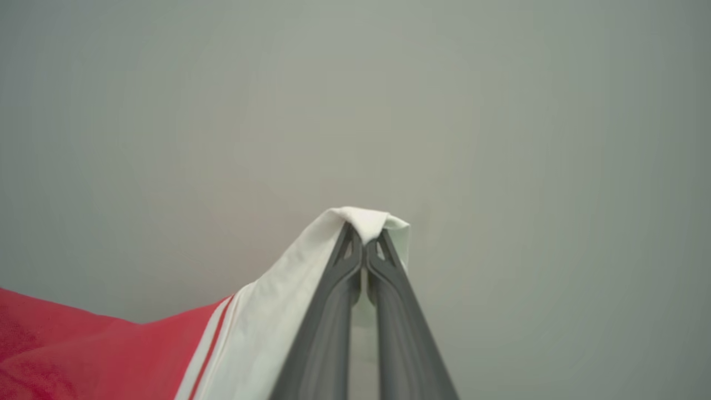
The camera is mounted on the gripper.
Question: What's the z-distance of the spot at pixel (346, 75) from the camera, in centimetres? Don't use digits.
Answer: twenty-eight centimetres

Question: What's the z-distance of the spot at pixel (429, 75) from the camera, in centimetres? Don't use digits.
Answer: twenty-eight centimetres

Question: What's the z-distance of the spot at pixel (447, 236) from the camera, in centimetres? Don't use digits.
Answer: thirty centimetres

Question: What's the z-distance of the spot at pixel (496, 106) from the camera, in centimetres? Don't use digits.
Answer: twenty-seven centimetres

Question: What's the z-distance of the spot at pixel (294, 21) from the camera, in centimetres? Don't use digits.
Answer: twenty-eight centimetres

